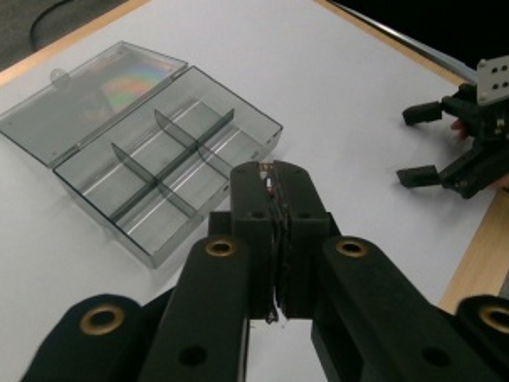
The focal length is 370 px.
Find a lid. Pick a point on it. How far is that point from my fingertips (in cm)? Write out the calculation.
Where the fingertips would meet: at (258, 186), depth ~ 10.8 cm
Lid: at (68, 113), depth ~ 39.4 cm
Ahead = object depth - fingertip depth = 39.4 - 10.8 = 28.6 cm
Right of the fingertips ~ -19.4 cm
Down from the fingertips ~ -9.1 cm
Total distance = sqrt(ahead**2 + right**2 + down**2) = sqrt(28.6**2 + (-19.4)**2 + (-9.1)**2) = 35.7 cm
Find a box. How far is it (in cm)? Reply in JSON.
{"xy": [141, 132], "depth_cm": 38.8}
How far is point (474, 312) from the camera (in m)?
0.062
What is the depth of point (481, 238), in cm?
39.3
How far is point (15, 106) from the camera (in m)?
0.391
